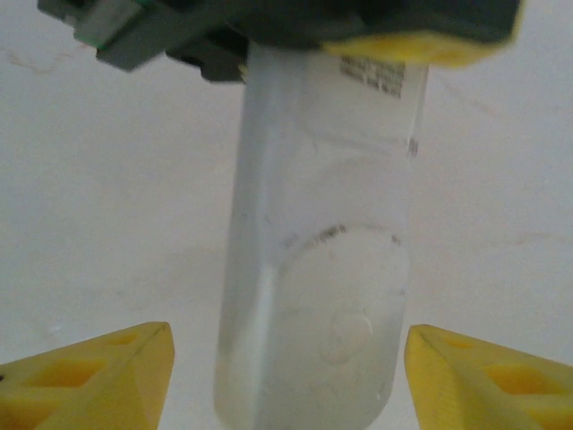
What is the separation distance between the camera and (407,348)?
0.306 ft

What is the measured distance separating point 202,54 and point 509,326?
0.861ft

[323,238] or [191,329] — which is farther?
[191,329]

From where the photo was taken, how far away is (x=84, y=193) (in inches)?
10.04

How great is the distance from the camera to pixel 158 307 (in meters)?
0.233

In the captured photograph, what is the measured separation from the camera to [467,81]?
0.991 ft

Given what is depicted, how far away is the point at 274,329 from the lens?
8.1 cm

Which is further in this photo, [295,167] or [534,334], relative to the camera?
[534,334]

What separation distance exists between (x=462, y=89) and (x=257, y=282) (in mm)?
297

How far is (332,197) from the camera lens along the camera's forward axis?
0.272 feet

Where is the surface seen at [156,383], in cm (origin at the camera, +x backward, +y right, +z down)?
(-8.5, -3.1, 4.1)

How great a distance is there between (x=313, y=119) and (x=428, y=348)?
0.190ft

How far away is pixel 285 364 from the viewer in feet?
0.272

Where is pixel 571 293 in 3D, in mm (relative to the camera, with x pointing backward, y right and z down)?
(-250, 206, 56)

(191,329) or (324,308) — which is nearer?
(324,308)

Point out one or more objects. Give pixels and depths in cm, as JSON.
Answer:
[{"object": "remote control", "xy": [322, 260], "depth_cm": 8.4}]

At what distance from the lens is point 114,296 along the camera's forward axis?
23.4 cm

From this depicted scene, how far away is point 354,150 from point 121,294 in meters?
0.208
